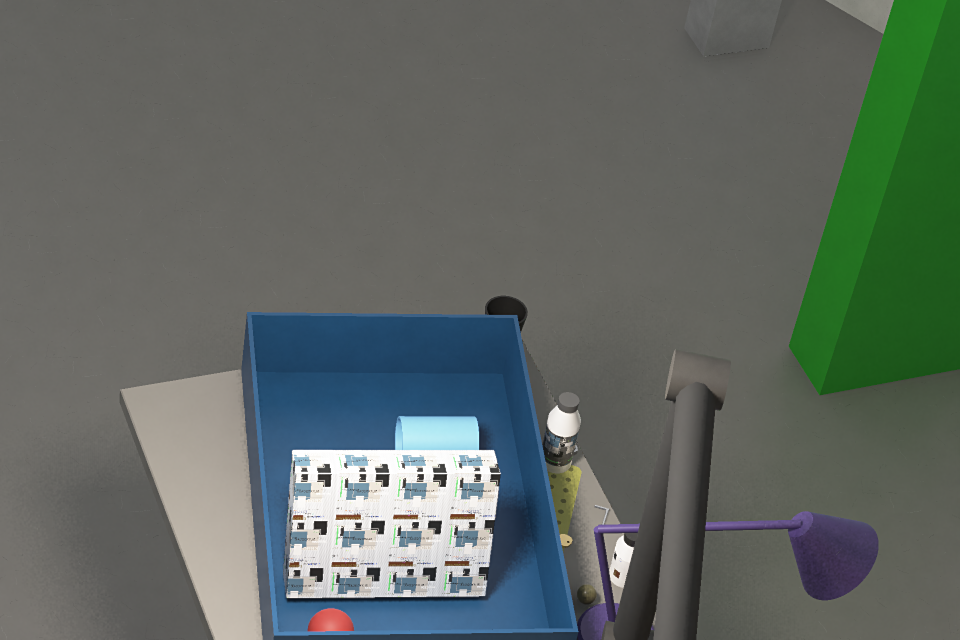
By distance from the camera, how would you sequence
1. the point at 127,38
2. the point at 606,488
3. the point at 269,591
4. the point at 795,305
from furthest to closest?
the point at 127,38 > the point at 795,305 > the point at 606,488 > the point at 269,591

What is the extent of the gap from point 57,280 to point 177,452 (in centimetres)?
140.1

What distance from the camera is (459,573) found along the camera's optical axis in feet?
11.264

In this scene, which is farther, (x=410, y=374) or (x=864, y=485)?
(x=864, y=485)

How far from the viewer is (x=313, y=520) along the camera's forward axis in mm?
3352

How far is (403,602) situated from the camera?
3.449 m

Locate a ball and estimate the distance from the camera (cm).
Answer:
[586,594], 347.6 cm

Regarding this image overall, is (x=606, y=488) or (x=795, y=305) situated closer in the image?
(x=606, y=488)

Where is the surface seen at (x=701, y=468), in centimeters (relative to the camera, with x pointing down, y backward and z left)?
(17.0, -288.4, -25.4)

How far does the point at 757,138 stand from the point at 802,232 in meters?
0.310

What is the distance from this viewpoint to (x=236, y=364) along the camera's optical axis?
189.57 inches

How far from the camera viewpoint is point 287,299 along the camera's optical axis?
4.965 m

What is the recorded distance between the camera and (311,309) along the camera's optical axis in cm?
495.3

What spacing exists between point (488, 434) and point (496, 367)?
0.130 metres

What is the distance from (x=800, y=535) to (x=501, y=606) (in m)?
0.450

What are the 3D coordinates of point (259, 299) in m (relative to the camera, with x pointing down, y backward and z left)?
(-0.040, -4.954, 0.434)

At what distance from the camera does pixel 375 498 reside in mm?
3349

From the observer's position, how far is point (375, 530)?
3.376 metres
